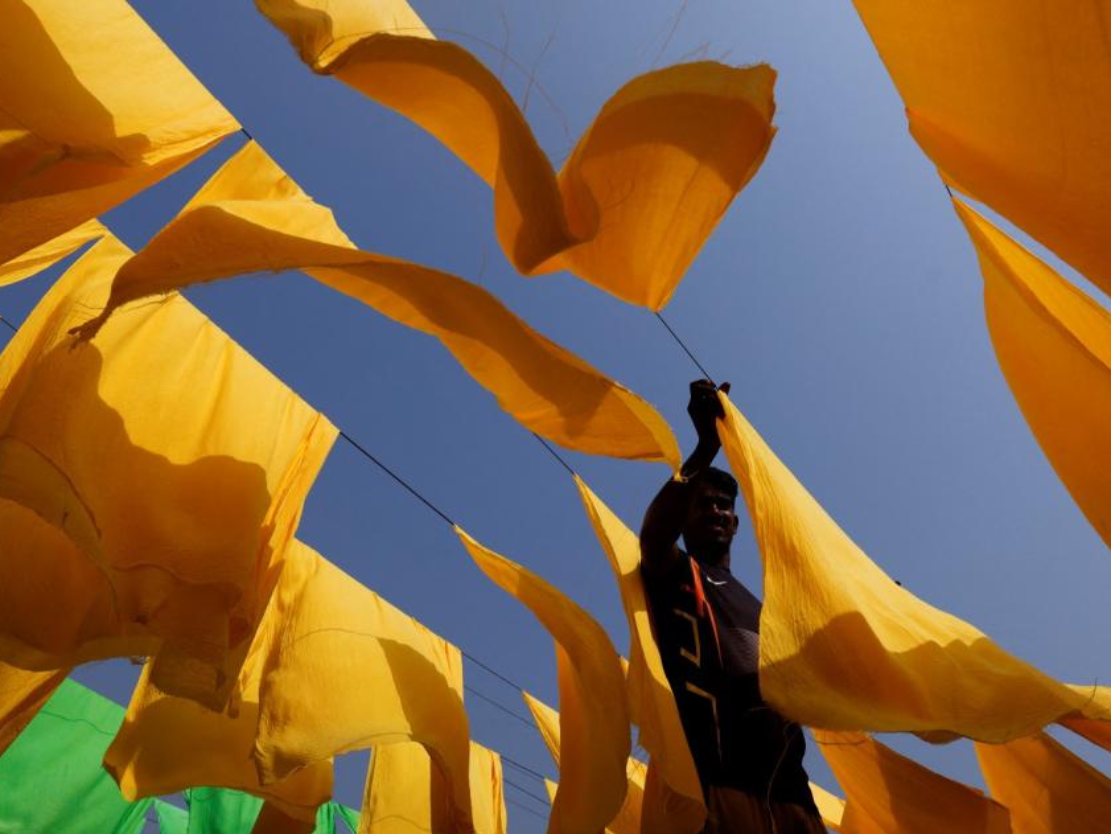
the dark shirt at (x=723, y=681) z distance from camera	2.567 metres
